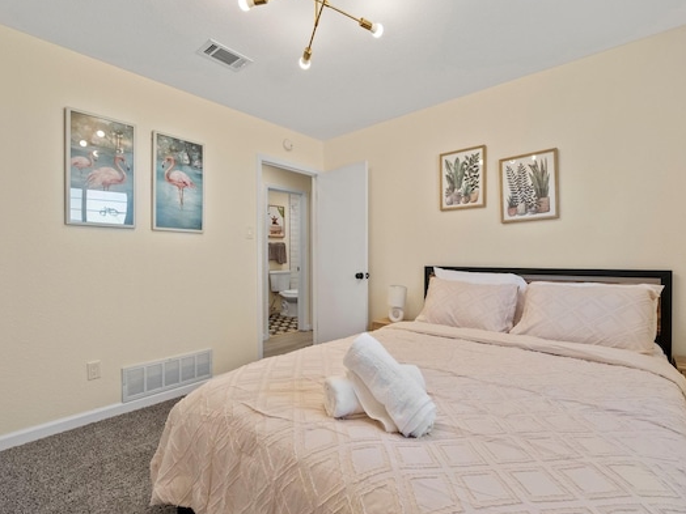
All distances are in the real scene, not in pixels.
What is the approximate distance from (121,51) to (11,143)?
0.88 metres

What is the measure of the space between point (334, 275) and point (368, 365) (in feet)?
8.62

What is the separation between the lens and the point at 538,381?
1.39 metres

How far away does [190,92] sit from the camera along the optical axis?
9.50 feet

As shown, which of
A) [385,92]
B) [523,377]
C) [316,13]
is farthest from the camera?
[385,92]

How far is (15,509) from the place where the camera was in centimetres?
155

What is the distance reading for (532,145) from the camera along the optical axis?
100 inches

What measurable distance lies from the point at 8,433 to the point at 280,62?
2865 mm

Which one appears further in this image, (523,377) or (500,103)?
(500,103)

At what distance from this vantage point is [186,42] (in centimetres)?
222

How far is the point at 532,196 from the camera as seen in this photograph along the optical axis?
8.32 ft

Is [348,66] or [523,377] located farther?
[348,66]

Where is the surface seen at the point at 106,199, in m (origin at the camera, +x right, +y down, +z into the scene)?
(-1.63, -0.40, 2.45)

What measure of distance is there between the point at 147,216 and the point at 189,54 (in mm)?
1183

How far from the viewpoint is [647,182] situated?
2.09 m

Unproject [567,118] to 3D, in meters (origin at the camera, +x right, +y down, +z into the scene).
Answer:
(1.60, -0.98, 2.40)

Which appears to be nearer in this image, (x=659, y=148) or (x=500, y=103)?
(x=659, y=148)

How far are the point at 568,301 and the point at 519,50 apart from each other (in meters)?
1.65

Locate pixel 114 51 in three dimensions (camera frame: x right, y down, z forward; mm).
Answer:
(-1502, -1355, 2342)

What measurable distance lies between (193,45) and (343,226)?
1976mm

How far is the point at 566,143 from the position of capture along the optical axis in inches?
94.5

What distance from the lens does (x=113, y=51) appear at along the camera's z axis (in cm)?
234

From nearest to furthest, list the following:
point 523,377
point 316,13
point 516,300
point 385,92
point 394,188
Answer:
1. point 523,377
2. point 316,13
3. point 516,300
4. point 385,92
5. point 394,188
